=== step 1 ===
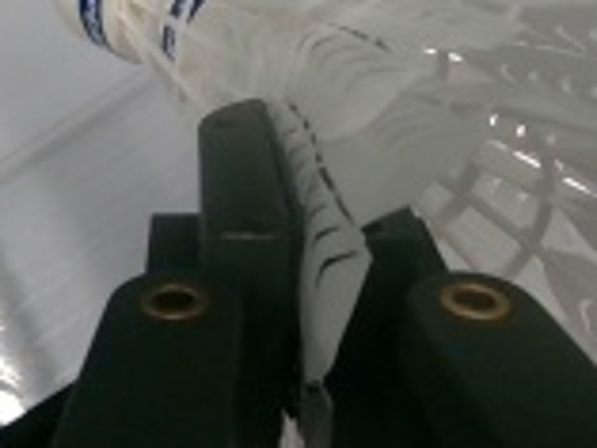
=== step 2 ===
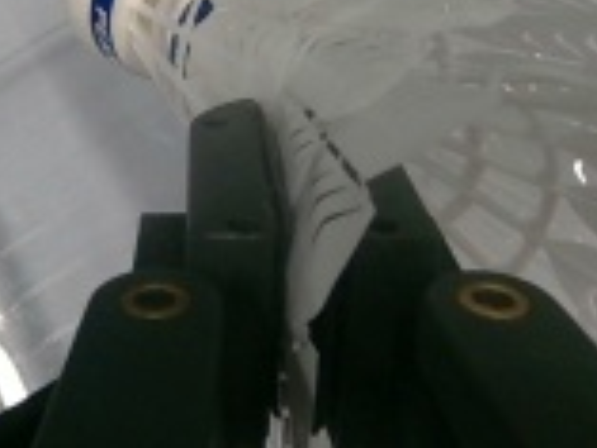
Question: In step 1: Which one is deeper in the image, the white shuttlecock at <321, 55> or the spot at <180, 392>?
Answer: white shuttlecock at <321, 55>

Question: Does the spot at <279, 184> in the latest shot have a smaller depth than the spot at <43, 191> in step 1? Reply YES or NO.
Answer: YES

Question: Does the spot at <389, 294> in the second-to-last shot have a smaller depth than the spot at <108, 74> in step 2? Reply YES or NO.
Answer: YES

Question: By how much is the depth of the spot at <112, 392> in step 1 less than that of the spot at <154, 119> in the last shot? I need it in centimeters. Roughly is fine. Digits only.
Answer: 11

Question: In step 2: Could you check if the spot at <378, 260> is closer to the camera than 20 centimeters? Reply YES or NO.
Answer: YES

